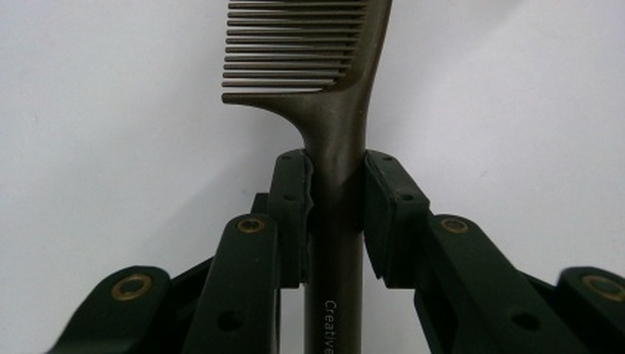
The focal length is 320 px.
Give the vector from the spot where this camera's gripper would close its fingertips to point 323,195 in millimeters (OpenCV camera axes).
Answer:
(-7, 3, -16)

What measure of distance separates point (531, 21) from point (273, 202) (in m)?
0.17

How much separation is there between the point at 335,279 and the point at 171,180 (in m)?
0.09

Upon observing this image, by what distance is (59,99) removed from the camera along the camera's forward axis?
0.490 feet

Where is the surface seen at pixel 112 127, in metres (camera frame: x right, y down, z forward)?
(-0.094, -0.023, 0.149)

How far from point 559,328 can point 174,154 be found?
0.15 metres

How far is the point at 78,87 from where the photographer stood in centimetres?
15.0

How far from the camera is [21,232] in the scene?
14.3 cm

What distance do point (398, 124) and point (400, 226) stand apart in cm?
8.6

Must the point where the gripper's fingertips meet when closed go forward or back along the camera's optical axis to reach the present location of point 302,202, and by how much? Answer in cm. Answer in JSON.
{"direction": "back", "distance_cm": 3.3}

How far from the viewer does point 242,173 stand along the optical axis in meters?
0.15

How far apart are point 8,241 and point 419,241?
17.6 centimetres

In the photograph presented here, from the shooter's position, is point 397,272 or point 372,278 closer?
point 397,272

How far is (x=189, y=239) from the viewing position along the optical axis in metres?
0.14

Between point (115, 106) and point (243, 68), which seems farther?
point (115, 106)

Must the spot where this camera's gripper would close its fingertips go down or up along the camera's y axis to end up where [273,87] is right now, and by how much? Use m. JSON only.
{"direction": "up", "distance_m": 0.026}

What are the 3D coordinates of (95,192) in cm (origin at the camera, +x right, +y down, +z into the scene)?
(-10.0, 0.7, 14.6)

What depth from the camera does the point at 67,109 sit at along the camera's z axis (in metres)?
0.15

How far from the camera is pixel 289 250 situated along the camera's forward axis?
0.251ft

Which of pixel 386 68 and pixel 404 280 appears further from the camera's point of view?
pixel 386 68

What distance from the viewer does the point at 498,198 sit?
0.15 meters

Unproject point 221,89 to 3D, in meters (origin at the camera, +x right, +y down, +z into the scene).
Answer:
(-0.043, -0.042, 0.151)

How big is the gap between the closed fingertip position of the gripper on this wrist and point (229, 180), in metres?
0.06

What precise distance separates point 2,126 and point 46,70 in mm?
33

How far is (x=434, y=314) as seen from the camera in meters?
0.07
